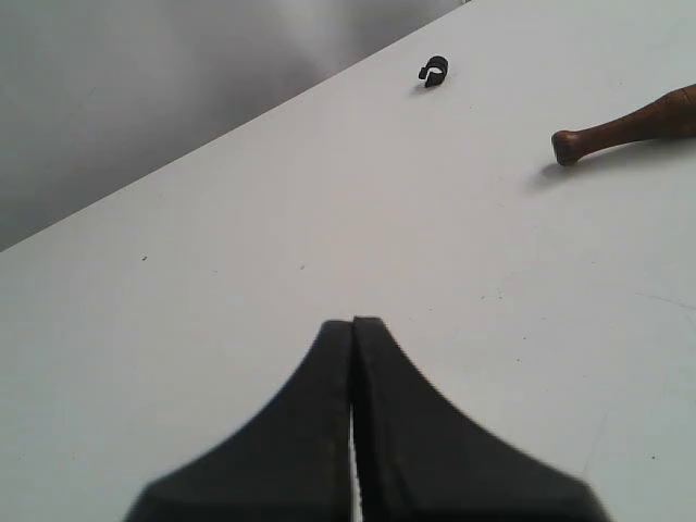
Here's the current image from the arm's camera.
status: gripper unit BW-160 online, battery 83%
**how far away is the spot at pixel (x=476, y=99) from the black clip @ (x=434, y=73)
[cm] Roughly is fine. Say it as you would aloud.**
seven centimetres

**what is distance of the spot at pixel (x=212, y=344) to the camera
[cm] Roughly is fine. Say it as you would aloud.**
thirty-nine centimetres

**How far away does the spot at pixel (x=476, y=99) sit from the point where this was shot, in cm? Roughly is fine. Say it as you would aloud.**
forty-seven centimetres

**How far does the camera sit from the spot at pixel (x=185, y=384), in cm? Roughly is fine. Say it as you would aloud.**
thirty-seven centimetres

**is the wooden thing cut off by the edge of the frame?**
Yes, it runs off the right edge.

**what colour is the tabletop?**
The tabletop is white, slightly greyish.

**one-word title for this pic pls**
Tabletop

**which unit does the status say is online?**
The unit online is BW-160.

